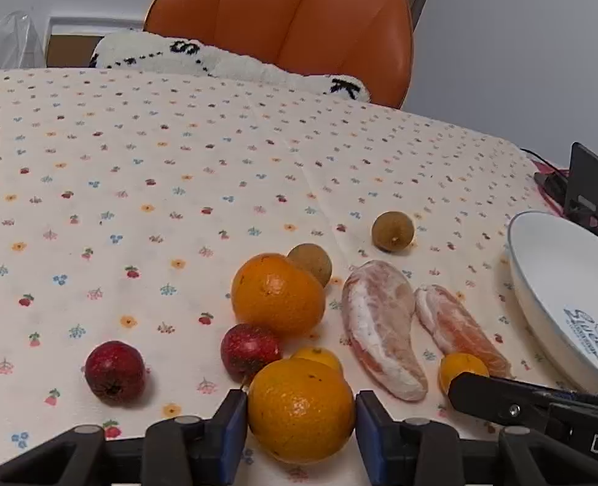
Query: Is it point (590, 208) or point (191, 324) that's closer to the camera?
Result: That's point (191, 324).
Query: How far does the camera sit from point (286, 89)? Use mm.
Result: The depth is 507 millimetres.
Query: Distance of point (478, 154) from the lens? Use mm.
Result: Its depth is about 525 millimetres.
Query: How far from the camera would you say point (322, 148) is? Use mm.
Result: Approximately 402 millimetres.
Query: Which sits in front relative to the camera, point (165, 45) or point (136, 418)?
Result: Point (136, 418) is closer.
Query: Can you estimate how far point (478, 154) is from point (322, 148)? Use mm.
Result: About 234 millimetres apart.
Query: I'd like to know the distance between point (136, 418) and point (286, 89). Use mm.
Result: It's about 425 millimetres.
